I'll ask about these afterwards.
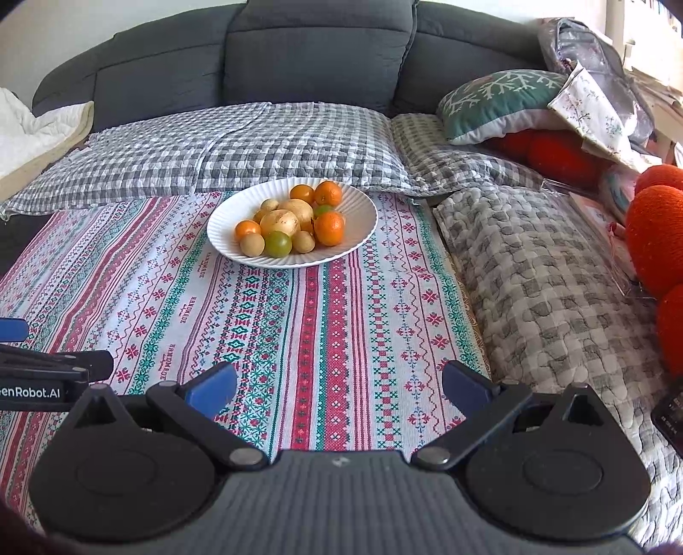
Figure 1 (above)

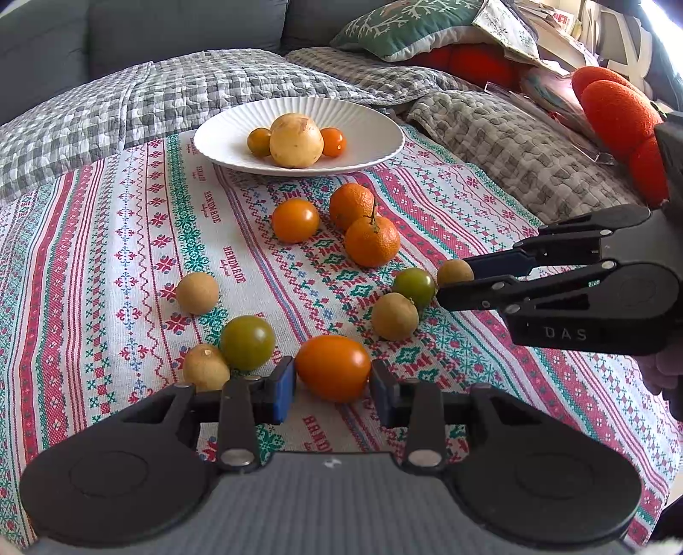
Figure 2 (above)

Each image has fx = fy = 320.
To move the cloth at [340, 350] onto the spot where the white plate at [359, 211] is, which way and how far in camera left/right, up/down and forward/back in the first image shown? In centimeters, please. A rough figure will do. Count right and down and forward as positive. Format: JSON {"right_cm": 2, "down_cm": -16, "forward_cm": 12}
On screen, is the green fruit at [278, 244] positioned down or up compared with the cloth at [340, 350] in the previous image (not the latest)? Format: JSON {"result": "up"}
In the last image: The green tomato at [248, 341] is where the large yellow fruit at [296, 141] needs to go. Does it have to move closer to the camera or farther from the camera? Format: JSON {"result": "closer"}
